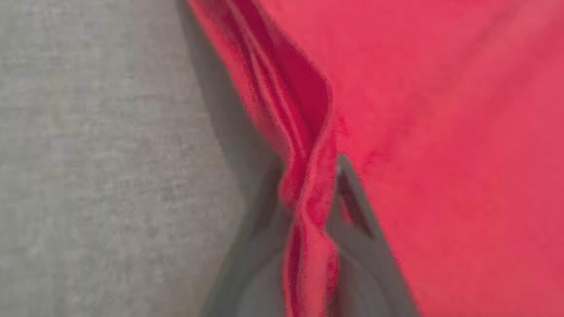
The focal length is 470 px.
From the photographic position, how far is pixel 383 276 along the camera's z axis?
0.243ft

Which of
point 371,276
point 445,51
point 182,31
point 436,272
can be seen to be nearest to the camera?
point 371,276

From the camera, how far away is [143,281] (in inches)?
3.68

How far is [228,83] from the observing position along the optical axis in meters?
0.127

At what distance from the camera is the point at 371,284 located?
0.239 ft

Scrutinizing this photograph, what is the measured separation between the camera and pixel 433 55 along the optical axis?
5.88 inches

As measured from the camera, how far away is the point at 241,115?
12.3 cm

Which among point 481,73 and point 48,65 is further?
point 481,73

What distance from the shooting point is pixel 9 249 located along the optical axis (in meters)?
0.088

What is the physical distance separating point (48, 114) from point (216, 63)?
0.044 meters

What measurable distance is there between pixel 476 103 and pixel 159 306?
0.347ft

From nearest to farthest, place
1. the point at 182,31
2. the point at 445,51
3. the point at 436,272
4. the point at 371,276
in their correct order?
the point at 371,276, the point at 436,272, the point at 182,31, the point at 445,51

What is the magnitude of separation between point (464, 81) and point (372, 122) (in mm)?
39

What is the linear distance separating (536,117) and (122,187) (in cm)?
12.7

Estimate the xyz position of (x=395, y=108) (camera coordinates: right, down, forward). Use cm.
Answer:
(3.2, -1.4, 13.1)

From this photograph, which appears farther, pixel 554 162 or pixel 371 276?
pixel 554 162

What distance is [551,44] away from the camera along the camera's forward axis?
17.0 centimetres

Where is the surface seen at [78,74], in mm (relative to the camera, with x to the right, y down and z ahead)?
(-47, -20, 113)

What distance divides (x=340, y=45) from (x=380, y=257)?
3.17 inches

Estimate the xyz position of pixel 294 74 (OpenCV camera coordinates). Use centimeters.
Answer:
(0.3, -2.0, 11.4)

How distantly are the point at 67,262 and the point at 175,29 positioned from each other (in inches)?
2.69

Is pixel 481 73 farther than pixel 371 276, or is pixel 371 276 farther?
pixel 481 73

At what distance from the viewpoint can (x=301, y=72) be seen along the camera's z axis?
0.371ft
